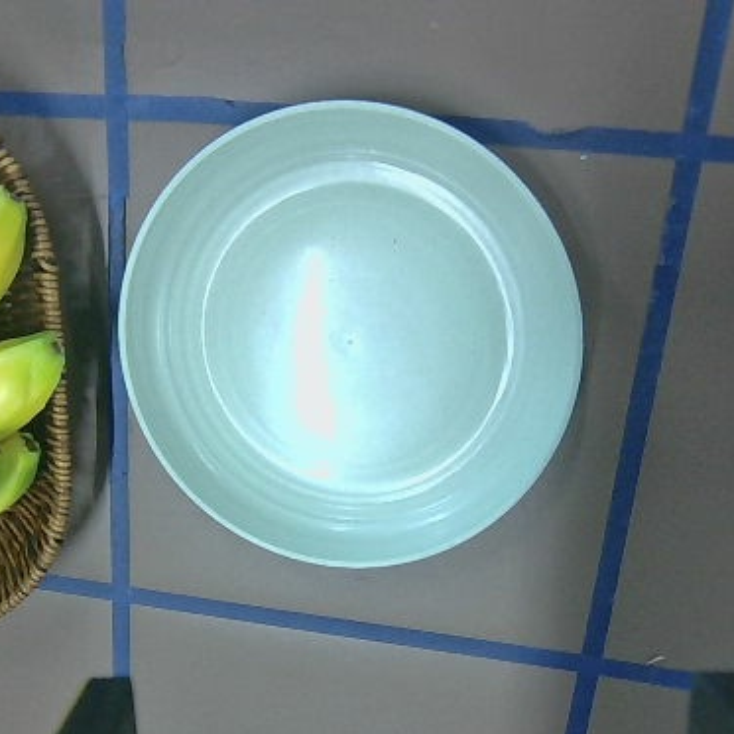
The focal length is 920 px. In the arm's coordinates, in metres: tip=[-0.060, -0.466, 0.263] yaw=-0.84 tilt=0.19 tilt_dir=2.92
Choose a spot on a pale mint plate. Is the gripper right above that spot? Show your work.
Pale mint plate: at (353, 315)
Going straight down, the gripper lands at: (475, 376)
Offset right in the image ~ -0.053 m
Offset up in the image ~ 0.026 m
Image right, in the arm's axes = (cos(yaw), sin(yaw)) = (cos(-0.84), sin(-0.84)) = (0.667, -0.745)
Image up, in the arm's axes = (-sin(yaw), cos(yaw)) = (0.745, 0.667)
Move = offset right * image right + offset up * image up = -0.053 * (0.667, -0.745) + 0.026 * (0.745, 0.667) = (-0.016, 0.057) m
New position = tip + move = (-0.060, -0.466) + (-0.016, 0.057) = (-0.076, -0.409) m
Distance to move = sqrt((-0.016)**2 + 0.057**2) = 0.059 m
Lined up (within 0.02 m)? 0.059 >= 0.02, so no
